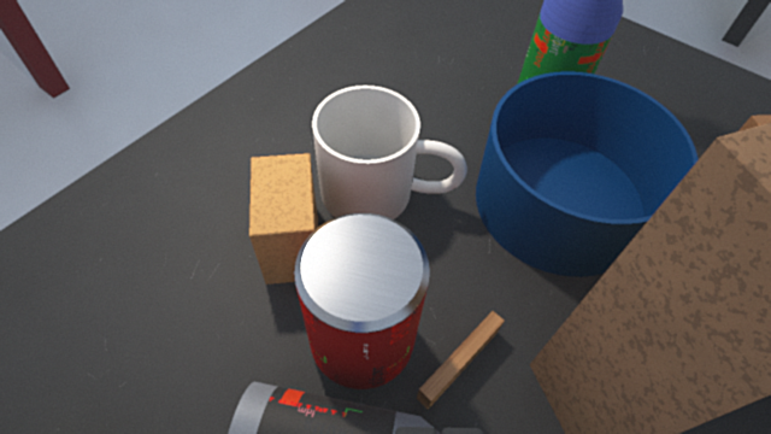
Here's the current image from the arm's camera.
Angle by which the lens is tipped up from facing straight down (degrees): 35
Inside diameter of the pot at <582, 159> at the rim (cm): 14.4
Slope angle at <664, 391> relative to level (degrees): 90
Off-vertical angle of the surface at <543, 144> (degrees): 88
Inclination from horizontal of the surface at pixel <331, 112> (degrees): 90
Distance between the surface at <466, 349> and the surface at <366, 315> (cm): 11.3
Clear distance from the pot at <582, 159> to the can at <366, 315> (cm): 9.8
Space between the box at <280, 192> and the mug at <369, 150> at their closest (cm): 0.7
